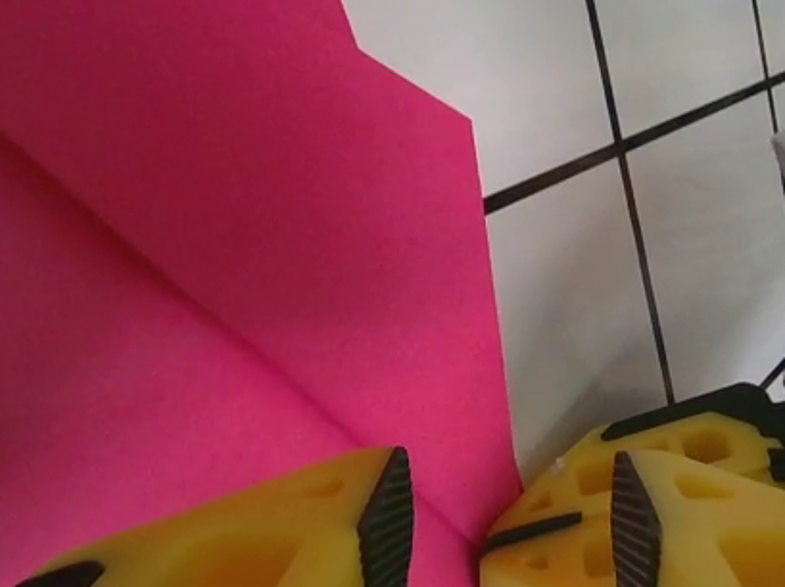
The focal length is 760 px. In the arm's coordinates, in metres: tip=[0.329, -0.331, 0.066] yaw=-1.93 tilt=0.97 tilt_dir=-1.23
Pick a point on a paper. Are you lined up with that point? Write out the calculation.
Paper: at (260, 279)
Going straight down, the gripper lands at: (277, 427)
Error right in the picture ≈ -0.005 m
Error up in the picture ≈ 0.026 m
Picture right, in the arm's axes = (cos(yaw), sin(yaw)) = (cos(-1.93), sin(-1.93)) = (-0.352, -0.936)
Picture up, in the arm's axes = (-sin(yaw), cos(yaw)) = (0.936, -0.352)
Move = error right × picture right + error up × picture up = -0.005 × (-0.352, -0.936) + 0.026 × (0.936, -0.352) = (0.026, -0.004) m
Target = tip + move = (0.329, -0.331) + (0.026, -0.004) = (0.355, -0.335) m
Distance to move = √(0.026² + (-0.004)²) = 0.026 m
Lined up (within 0.02 m)? 0.026 ≥ 0.02, so no
